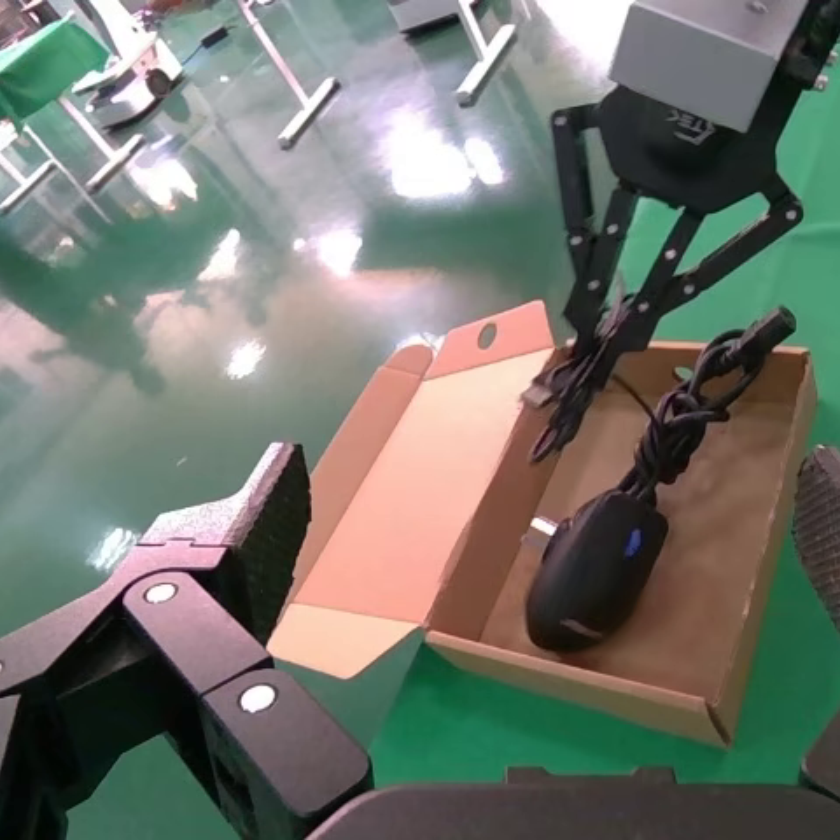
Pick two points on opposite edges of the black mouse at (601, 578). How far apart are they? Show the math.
Actual size ≈ 6.1 cm
Edges: (545, 550), (637, 596)
Size in pixels = √((637 − 545)² + (596 − 550)²) = 103 px
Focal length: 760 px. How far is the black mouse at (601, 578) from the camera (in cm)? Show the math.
Depth = focal length × actual size / size in pixels = 760 × 6.1 / 103 = 45.0 cm
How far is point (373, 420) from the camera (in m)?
0.66
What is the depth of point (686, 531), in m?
0.48
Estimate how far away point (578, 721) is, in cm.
43.5
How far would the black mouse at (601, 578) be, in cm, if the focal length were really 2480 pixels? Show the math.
Depth = focal length × actual size / size in pixels = 2480 × 6.1 / 103 = 146.9 cm
